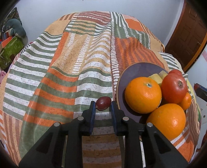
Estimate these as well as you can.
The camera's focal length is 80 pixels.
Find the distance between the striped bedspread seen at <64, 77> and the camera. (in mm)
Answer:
152
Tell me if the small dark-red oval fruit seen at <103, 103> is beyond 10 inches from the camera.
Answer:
No.
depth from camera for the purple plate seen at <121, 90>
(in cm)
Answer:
13.8
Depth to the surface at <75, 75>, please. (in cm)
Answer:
16.0
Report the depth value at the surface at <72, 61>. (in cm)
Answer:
17.7
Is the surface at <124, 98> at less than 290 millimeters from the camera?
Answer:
Yes.
